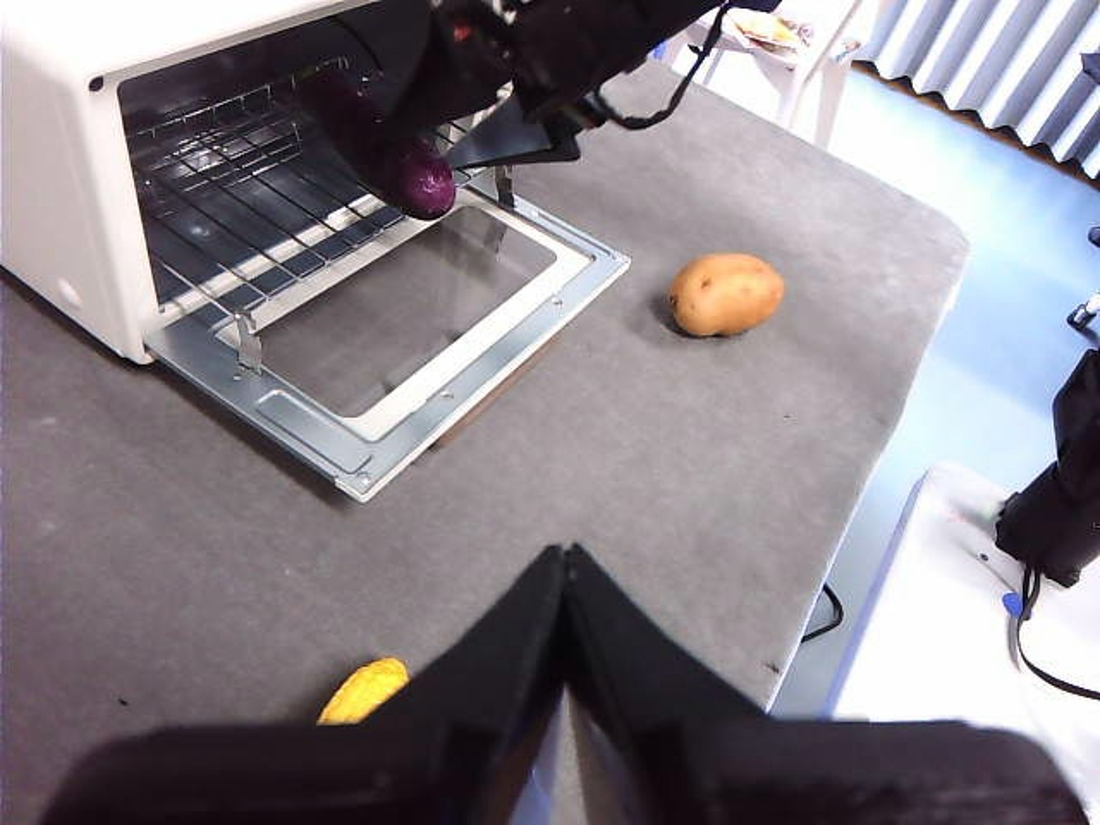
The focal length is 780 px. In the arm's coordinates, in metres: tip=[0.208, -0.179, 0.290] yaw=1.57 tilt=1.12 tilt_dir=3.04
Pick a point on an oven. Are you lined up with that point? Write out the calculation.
Oven: pixel (71, 189)
Going straight down, the gripper lands: below the image
Error right in the image ≈ -0.209 m
Error up in the image ≈ 0.264 m
Image right, in the arm's axes = (cos(yaw), sin(yaw)) = (cos(1.57), sin(1.57)) = (0.001, 1.000)
Image up, in the arm's axes = (-sin(yaw), cos(yaw)) = (-1.000, 0.001)
Move = error right × image right + error up × image up = -0.209 × (0.001, 1.000) + 0.264 × (-1.000, 0.001) = (-0.264, -0.209) m
Goal = tip + move = (0.208, -0.179) + (-0.264, -0.209) = (-0.056, -0.388) m
Length of the move = √((-0.264)² + (-0.209)²) = 0.337 m
Lined up (within 0.02 m)? 0.337 ≥ 0.02, so no
